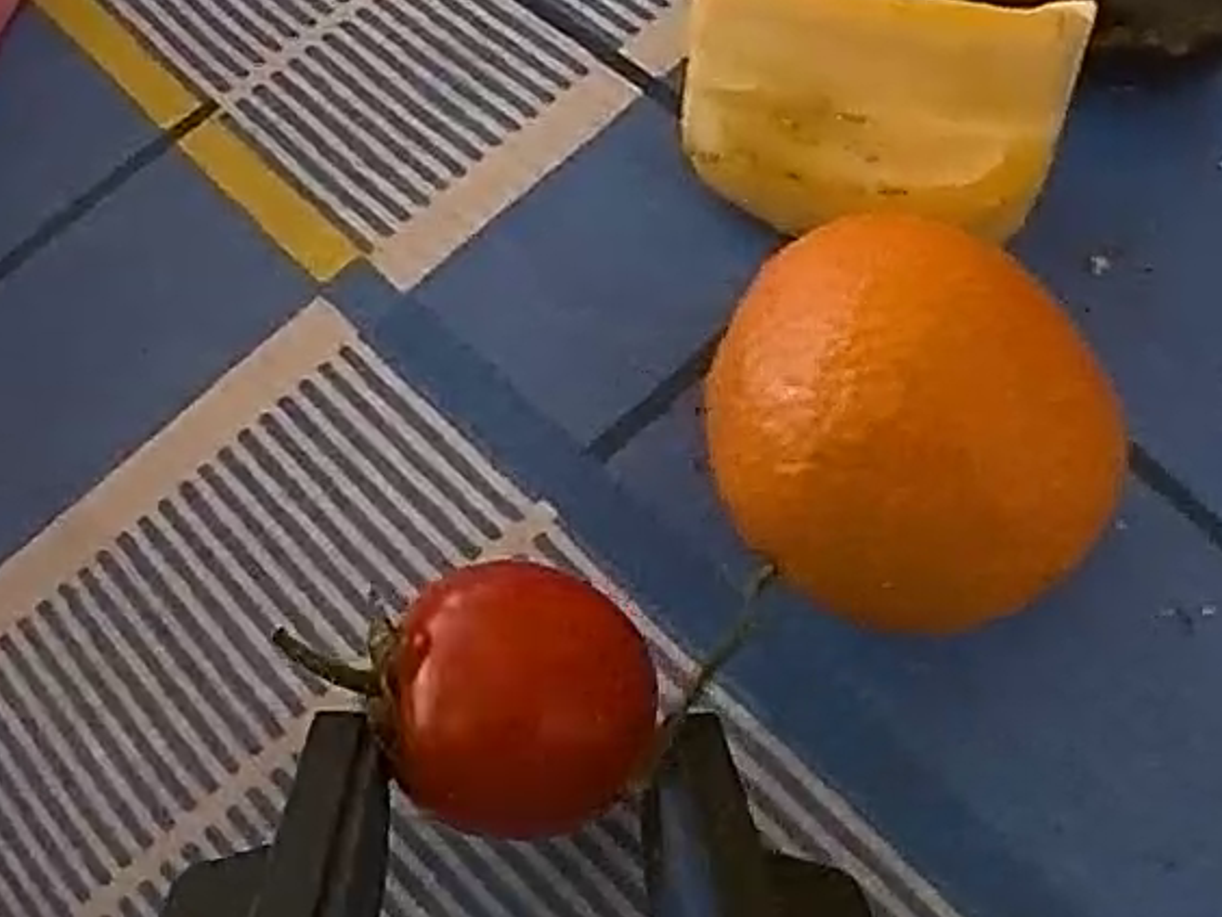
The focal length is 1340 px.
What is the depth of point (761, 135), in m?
0.148
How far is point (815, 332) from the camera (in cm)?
11.8
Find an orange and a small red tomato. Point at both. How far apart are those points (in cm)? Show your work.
Orange: at (919, 441), depth ≈ 11.3 cm
Small red tomato: at (521, 686), depth ≈ 11.4 cm
Gap across the image ≈ 4.1 cm
Depth gap = 11.4 - 11.3 = 0.1 cm
Straight-line distance = √(gap across the image² + depth gap²) = √(4.1² + 0.1²) = 4.1 cm
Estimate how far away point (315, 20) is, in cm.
19.1
